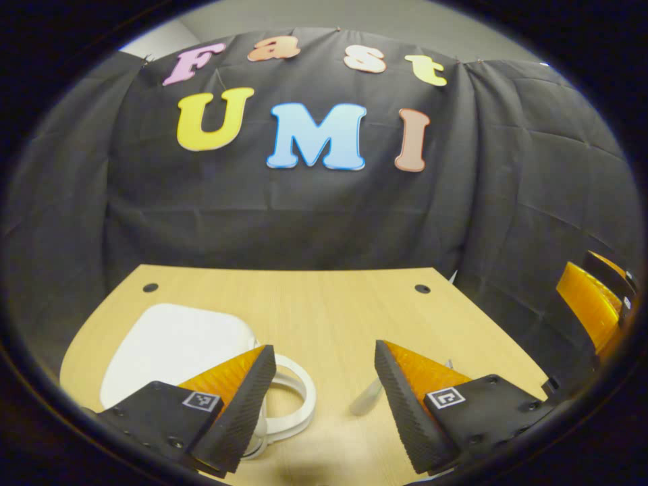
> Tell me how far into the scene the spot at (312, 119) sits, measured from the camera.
Approx. 83.1 cm
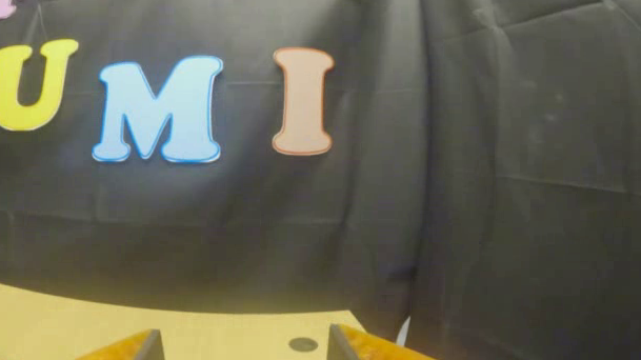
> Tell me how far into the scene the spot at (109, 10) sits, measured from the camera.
Approx. 76.7 cm
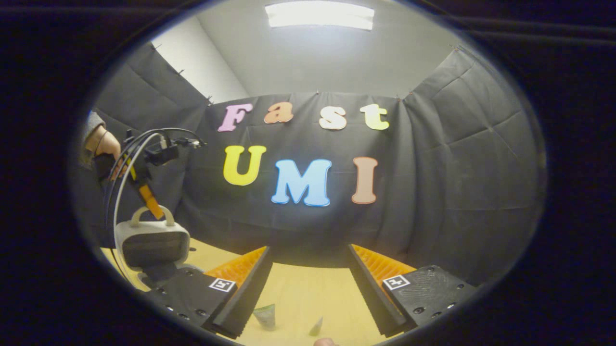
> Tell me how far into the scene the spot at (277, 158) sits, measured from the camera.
Approx. 102.4 cm
